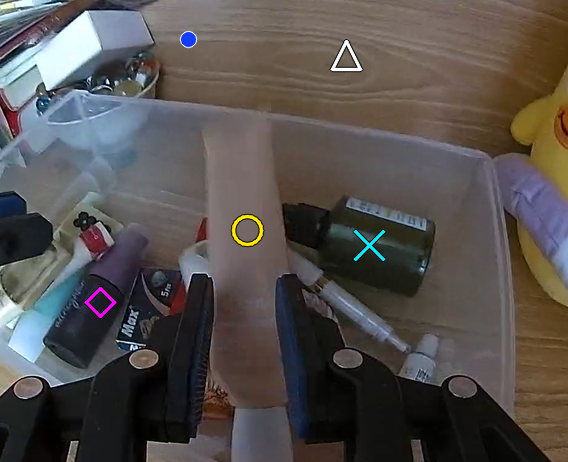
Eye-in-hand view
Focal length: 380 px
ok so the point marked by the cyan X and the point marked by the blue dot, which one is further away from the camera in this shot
The point marked by the blue dot.
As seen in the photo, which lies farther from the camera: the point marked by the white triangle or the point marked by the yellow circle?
The point marked by the white triangle.
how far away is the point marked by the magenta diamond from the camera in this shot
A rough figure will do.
Approximately 17 centimetres.
